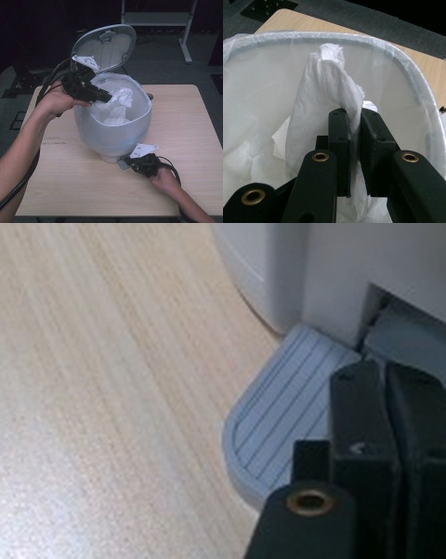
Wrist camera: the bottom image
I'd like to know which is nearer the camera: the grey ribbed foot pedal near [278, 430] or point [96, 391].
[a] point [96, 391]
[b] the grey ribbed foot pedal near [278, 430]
[b]

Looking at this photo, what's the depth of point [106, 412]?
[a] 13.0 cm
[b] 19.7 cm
[a]

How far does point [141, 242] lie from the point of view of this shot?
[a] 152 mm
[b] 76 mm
[a]

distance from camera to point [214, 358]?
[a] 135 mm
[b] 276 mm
[a]

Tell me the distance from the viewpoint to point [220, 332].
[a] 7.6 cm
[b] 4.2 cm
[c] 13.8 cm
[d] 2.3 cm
[c]

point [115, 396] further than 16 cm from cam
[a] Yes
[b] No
[b]

